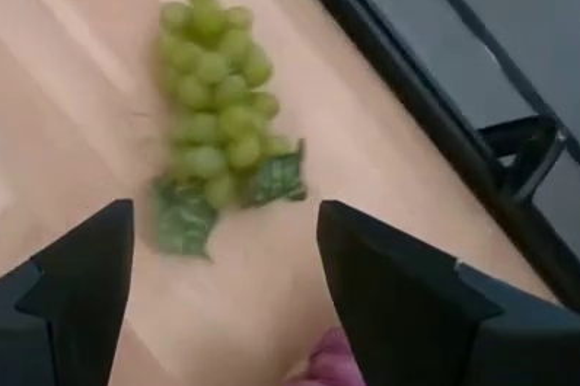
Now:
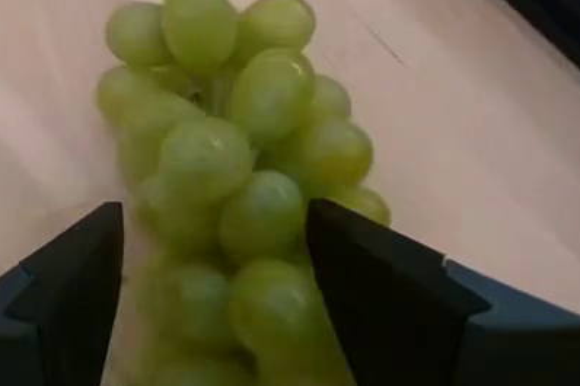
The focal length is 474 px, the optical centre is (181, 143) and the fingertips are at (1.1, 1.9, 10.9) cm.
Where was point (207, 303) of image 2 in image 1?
[207, 127]
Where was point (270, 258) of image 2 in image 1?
[237, 104]
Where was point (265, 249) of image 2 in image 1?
[235, 100]
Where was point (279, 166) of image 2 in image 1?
[238, 72]
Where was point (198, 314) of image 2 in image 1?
[202, 132]
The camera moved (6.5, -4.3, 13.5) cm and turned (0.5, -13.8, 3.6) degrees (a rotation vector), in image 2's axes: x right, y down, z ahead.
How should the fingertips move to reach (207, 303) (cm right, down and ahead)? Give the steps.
Match in image 1: (207, 127)
Lens distortion: small
Corrected for the turn = (207, 127) rotated by (-0.5, 13.8, -3.6) degrees = (324, 125)
Shift in y = 125 - 303 = -178 px
Pixels from centre = 125 - 143 = -18 px
Depth = (focal length · move down - pixels from centre · move ahead) / shift = (474 · (-4.3) - (-18) · 13.5) / (-178) = (-2038.2 - (-243)) / (-178) = -1795.2 / (-178) = 10.1 cm
Right of the camera = (x - centre x) · depth / focal length = (207 - 181) · 10.1 / 474 = 0.6 cm
Down from the camera = (y - centre y) · depth / focal length = (303 - 143) · 10.1 / 474 = 3.4 cm
From the fingertips = (right, down, depth) - fingertips = (0.6, 3.4, 10.1) - (1.1, 1.9, 10.9) = (-0.5, 1.5, -0.8) cm
Between the fingers? maybe
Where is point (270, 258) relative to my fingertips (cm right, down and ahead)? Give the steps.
Match in image 1: (237, 104)
Lens distortion: small
Corrected for the turn = (237, 104) rotated by (-0.5, 13.8, -3.6) degrees = (356, 99)
Shift in y = 99 - 258 = -159 px
Pixels from centre = 99 - 143 = -44 px
Depth = (focal length · move down - pixels from centre · move ahead) / shift = (474 · (-4.3) - (-44) · 13.5) / (-159) = (-2038.2 - (-594)) / (-159) = -1444.2 / (-159) = 9.1 cm
Right of the camera = (x - centre x) · depth / focal length = (270 - 181) · 9.1 / 474 = 1.7 cm
Down from the camera = (y - centre y) · depth / focal length = (258 - 143) · 9.1 / 474 = 2.2 cm
From the fingertips = (right, down, depth) - fingertips = (1.7, 2.2, 9.1) - (1.1, 1.9, 10.9) = (0.6, 0.3, -1.8) cm
Between the fingers? yes
